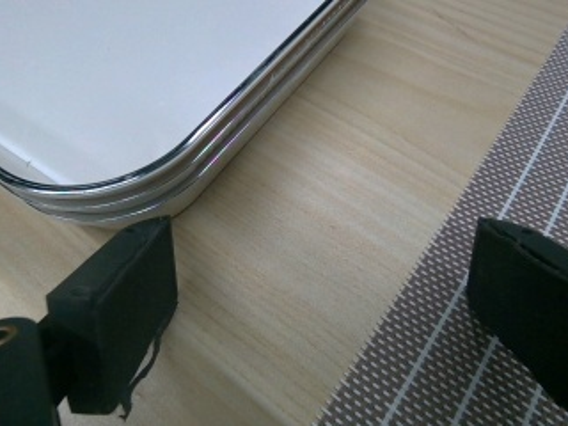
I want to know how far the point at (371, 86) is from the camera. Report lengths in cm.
The camera is 14.1 centimetres from the point at (371, 86).
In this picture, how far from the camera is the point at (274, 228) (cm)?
The point at (274, 228) sits about 11.3 centimetres away.
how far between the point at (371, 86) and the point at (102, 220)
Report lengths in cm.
It's about 10.2 centimetres.
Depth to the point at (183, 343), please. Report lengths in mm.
About 97 millimetres.
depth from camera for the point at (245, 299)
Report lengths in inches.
Somewhere near 4.0 inches.
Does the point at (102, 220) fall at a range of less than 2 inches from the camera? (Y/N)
N
